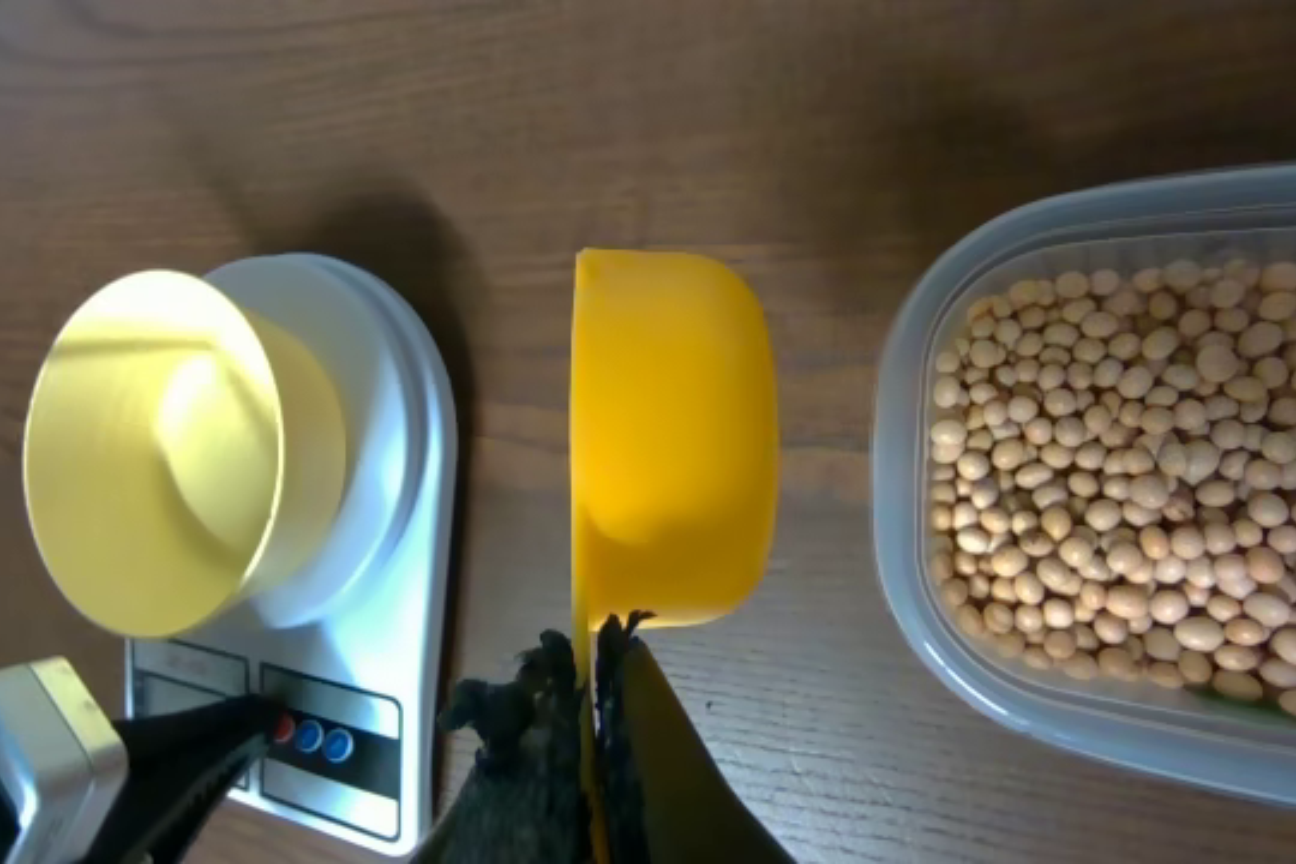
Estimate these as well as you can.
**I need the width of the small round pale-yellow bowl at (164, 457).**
Looks like 4.6 inches.

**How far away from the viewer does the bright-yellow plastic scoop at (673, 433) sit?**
The depth is 4.0 inches.

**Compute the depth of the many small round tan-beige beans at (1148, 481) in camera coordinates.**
It's 6.6 inches away.

